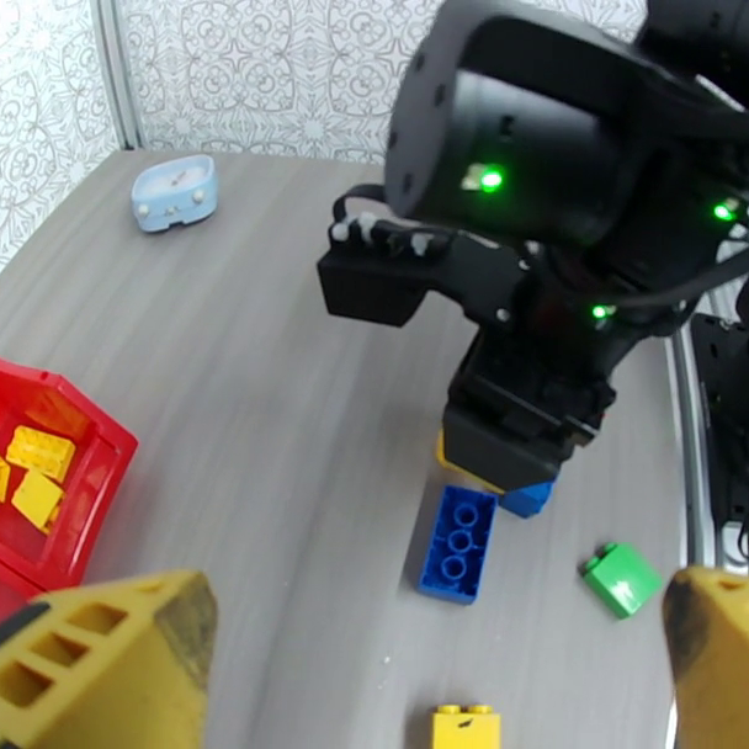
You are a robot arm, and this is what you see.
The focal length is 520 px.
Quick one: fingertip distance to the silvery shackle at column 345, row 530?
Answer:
This photo doesn't show any silvery shackle.
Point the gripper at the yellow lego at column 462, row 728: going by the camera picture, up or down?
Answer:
down
